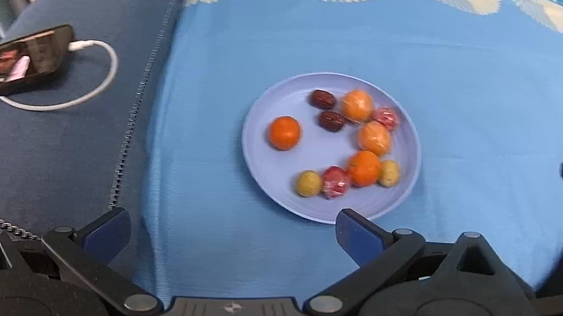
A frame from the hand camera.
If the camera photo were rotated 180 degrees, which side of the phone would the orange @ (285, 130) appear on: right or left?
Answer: left
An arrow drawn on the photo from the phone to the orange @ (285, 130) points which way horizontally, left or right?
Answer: right
